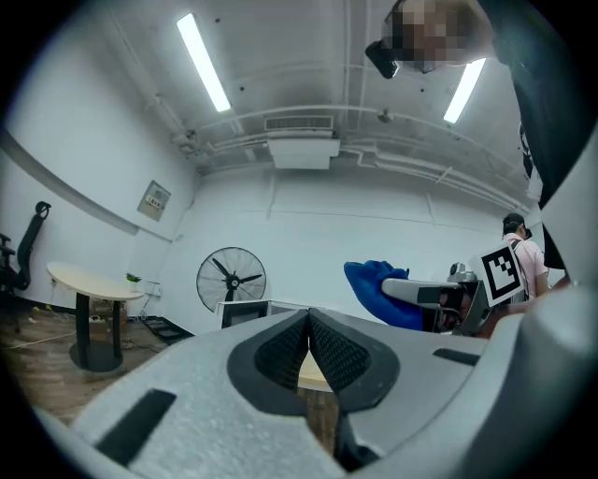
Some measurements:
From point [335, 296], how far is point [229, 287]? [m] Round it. 1.25
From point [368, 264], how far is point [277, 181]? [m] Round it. 2.43
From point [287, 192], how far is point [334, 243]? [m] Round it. 1.13
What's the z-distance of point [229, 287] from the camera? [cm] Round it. 143
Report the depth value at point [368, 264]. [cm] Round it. 20
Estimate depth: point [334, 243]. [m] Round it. 1.87
